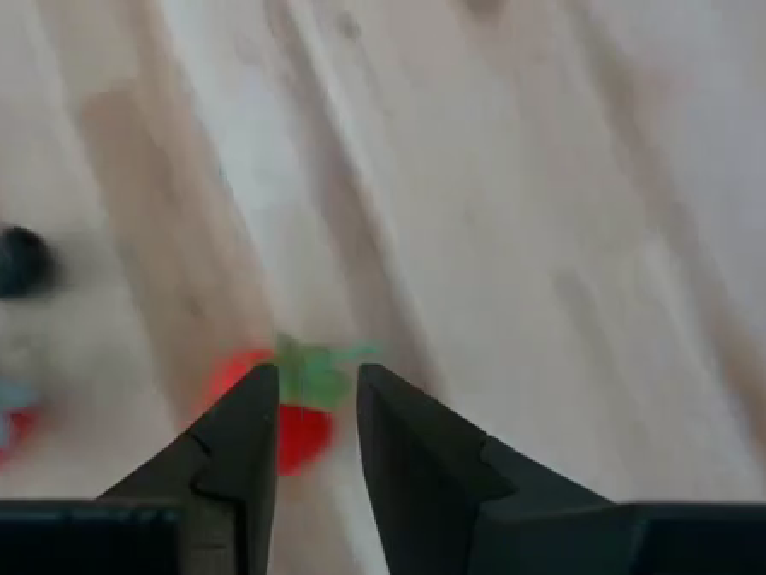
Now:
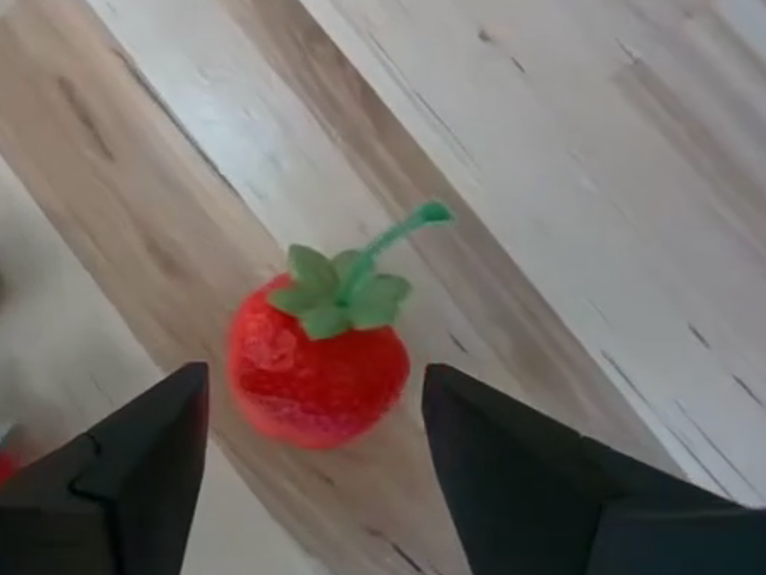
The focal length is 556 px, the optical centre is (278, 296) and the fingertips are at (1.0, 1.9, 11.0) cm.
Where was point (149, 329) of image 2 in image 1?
[162, 347]
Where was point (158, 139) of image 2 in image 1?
[210, 211]
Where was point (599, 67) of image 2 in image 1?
[547, 267]
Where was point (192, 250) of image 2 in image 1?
[210, 302]
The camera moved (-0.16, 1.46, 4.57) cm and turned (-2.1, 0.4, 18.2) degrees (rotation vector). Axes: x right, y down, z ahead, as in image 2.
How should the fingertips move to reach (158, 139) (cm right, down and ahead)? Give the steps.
In image 1: (210, 211)
Lens distortion: small
With the camera's turn undone = (210, 211) rotated by (2.1, -0.4, -18.2) degrees = (179, 217)
Shift in y = 217 - 139 = 78 px
Pixels from centre = 217 - 296 = -79 px
Depth = (focal length * move down - pixels from centre * move ahead) / shift = (556 * 1.46 - (-79) * 4.57) / 78 = (811.76 - (-361.03)) / 78 = 1172.79 / 78 = 15.0 cm
Right of the camera = (x - centre x) * depth / focal length = (158 - 278) * 15.0 / 556 = -3.2 cm
Down from the camera = (y - centre y) * depth / focal length = (139 - 296) * 15.0 / 556 = -4.2 cm
From the fingertips = (right, down, depth) - fingertips = (-3.2, -4.2, 15.0) - (1.0, 1.9, 11.0) = (-4.2, -6.1, 4.0) cm
Between the fingers? no
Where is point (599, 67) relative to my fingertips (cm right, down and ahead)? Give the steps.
In image 1: (547, 267)
Lens distortion: small
With the camera's turn undone = (547, 267) rotated by (2.1, -0.4, -18.2) degrees = (518, 165)
Shift in y = 165 - 67 = 98 px
Pixels from centre = 165 - 296 = -131 px
Depth = (focal length * move down - pixels from centre * move ahead) / shift = (556 * 1.46 - (-131) * 4.57) / 98 = (811.76 - (-598.67)) / 98 = 1410.43 / 98 = 14.4 cm
Right of the camera = (x - centre x) * depth / focal length = (599 - 278) * 14.4 / 556 = 8.3 cm
Down from the camera = (y - centre y) * depth / focal length = (67 - 296) * 14.4 / 556 = -5.9 cm
From the fingertips = (right, down, depth) - fingertips = (8.3, -5.9, 14.4) - (1.0, 1.9, 11.0) = (7.3, -7.8, 3.4) cm
Between the fingers? no
